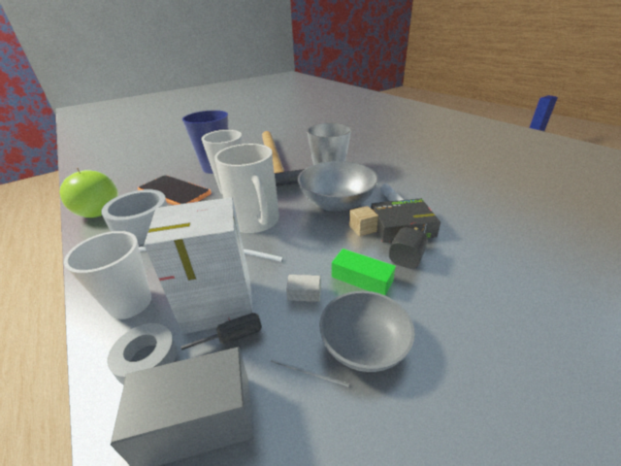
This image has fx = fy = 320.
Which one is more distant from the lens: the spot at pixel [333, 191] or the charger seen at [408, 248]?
the spot at pixel [333, 191]

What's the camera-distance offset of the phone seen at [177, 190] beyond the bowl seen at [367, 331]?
27.4 cm

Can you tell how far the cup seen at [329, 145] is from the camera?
60.2 cm

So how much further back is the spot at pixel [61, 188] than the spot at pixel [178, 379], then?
26.5 cm

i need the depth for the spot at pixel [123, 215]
53.4 cm

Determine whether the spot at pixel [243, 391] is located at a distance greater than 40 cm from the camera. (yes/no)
no

